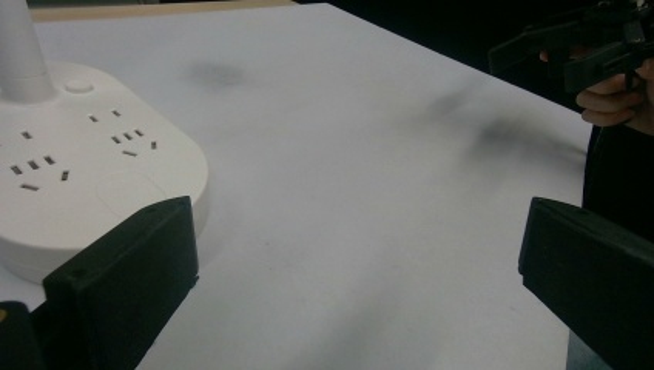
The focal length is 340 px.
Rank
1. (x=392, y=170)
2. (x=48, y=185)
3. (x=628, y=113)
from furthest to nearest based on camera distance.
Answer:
(x=628, y=113), (x=392, y=170), (x=48, y=185)

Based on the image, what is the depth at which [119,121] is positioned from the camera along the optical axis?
0.649 ft

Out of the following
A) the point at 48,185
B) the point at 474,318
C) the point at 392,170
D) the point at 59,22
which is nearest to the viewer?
the point at 48,185

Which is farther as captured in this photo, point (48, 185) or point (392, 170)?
point (392, 170)

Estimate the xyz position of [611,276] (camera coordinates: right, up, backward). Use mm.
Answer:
(55, -18, -65)

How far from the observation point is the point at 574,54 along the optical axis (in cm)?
31.7

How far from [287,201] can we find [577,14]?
1.111 ft

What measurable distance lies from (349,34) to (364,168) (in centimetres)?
33.3

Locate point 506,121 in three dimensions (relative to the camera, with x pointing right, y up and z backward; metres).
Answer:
(0.224, 0.080, -0.416)

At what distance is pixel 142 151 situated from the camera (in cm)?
18.2

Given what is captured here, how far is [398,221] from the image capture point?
235 mm

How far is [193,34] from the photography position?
38.9 cm

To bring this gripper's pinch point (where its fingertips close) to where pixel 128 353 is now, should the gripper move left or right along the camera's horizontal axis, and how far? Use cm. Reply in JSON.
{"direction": "left", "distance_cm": 4.9}

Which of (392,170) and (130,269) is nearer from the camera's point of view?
(130,269)

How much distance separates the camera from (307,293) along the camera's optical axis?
0.577 feet

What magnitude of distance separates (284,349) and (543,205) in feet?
0.404

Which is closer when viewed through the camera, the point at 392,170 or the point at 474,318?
the point at 474,318

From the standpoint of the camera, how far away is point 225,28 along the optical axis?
42.5 centimetres

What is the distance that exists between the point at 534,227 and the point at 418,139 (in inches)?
10.12

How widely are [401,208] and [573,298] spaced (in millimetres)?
173

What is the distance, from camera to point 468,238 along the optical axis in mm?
238

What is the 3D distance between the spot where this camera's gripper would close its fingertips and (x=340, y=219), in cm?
11.0

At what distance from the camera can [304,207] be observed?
0.732 feet

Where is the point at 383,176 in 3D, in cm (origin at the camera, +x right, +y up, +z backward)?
(4.5, 0.7, -27.0)

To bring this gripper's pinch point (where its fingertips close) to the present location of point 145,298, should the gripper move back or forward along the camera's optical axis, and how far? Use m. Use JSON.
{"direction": "back", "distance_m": 0.043}

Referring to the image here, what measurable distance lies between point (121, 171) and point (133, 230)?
114 mm

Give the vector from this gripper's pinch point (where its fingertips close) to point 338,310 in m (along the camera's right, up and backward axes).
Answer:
(-0.004, -0.057, -0.059)
